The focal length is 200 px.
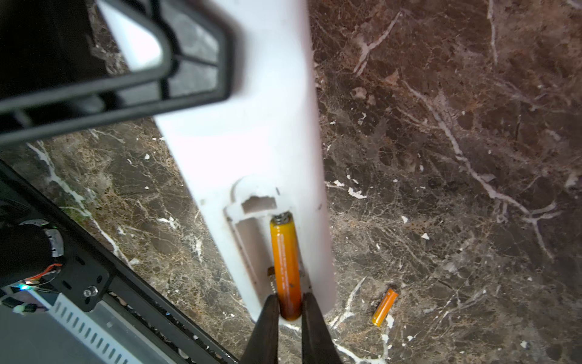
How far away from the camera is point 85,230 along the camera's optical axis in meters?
0.28

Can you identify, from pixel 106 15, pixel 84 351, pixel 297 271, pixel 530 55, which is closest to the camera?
pixel 106 15

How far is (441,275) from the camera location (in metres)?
0.22

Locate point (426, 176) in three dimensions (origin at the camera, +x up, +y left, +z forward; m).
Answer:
(0.012, -0.148, 0.219)

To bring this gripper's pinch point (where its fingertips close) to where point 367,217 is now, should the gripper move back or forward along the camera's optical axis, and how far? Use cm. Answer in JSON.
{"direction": "forward", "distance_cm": 13.5}

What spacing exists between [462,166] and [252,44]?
0.25m

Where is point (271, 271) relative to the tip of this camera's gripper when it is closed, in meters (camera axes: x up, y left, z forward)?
(0.014, 0.007, 0.003)

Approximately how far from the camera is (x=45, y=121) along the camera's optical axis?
49 millimetres

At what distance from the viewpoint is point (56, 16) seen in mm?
64

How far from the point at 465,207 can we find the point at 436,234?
0.04 meters

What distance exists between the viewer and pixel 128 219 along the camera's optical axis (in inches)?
10.48

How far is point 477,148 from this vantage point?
0.691 ft

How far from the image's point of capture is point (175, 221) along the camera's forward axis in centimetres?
25.8

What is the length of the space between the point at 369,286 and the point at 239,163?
0.23 metres

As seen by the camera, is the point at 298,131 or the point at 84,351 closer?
the point at 298,131

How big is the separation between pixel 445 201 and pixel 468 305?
0.364ft

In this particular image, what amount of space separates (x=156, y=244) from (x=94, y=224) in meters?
0.09

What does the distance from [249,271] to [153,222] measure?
23.4cm

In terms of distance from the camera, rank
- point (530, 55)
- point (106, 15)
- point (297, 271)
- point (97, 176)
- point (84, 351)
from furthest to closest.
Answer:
point (84, 351) → point (97, 176) → point (530, 55) → point (297, 271) → point (106, 15)

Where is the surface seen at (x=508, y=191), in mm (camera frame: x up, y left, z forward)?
(-2, -227, 210)

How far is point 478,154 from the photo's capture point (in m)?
0.21

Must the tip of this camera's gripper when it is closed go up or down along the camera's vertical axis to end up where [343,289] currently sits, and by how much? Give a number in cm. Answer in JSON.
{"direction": "down", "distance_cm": 6.0}

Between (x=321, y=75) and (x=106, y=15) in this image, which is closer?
(x=106, y=15)

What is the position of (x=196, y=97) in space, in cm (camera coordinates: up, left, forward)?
(2.1, 2.3, 5.0)

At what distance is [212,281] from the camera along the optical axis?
0.848ft

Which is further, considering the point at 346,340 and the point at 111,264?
the point at 111,264

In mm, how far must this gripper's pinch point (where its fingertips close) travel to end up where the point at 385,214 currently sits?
173
